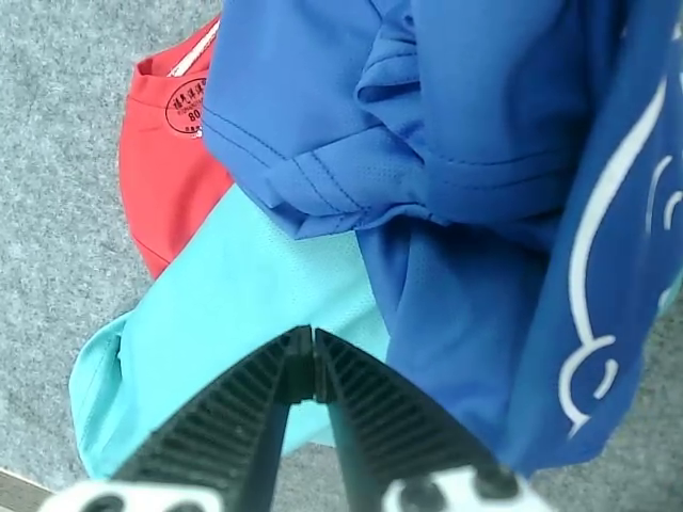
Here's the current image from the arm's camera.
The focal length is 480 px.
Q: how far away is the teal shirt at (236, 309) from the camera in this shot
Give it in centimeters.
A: I'd estimate 20.2 cm.
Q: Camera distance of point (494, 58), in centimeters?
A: Estimated at 10.6 cm.
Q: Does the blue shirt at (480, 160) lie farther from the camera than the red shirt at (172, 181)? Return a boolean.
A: False
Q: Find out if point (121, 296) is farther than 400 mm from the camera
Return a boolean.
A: False
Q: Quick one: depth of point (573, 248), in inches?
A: It's 4.4 in away.
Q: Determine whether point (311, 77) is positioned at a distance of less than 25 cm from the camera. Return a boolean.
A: True
